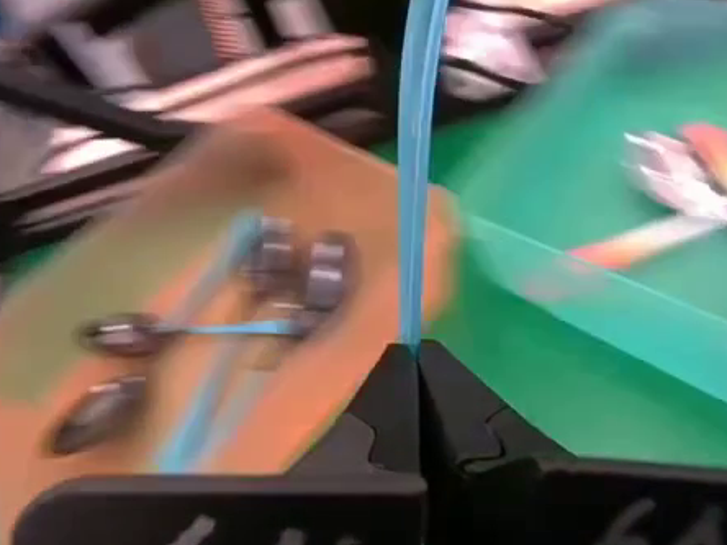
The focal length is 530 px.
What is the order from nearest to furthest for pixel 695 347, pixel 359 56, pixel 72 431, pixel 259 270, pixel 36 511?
pixel 36 511 → pixel 695 347 → pixel 72 431 → pixel 259 270 → pixel 359 56

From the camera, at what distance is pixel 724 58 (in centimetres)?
31.1

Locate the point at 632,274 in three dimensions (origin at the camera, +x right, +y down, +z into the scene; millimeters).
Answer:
(141, 1, 281)

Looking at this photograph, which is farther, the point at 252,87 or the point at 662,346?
the point at 252,87

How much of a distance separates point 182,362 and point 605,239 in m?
0.26

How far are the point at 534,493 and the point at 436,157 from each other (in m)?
0.34

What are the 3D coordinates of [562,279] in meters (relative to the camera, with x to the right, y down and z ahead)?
(0.092, 0.003, 0.247)

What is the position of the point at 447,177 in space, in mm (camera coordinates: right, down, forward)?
(56, -63, 357)

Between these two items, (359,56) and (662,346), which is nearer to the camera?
(662,346)

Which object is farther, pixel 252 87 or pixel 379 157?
pixel 252 87

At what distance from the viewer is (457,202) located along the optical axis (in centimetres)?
26.6

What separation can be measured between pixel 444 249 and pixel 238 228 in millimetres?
168

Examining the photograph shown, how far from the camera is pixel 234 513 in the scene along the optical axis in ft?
0.11

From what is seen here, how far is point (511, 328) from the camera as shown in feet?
0.93

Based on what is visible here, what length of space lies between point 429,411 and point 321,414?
0.627ft

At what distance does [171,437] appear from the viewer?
29.7 centimetres

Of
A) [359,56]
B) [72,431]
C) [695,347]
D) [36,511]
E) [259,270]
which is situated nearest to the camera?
[36,511]

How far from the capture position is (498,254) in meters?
0.27

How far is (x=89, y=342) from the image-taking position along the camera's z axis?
0.34 m

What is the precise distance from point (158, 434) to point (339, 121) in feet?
0.83

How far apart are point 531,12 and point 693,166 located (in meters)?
0.19

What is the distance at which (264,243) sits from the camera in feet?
1.16

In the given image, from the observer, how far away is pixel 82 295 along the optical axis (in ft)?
1.10
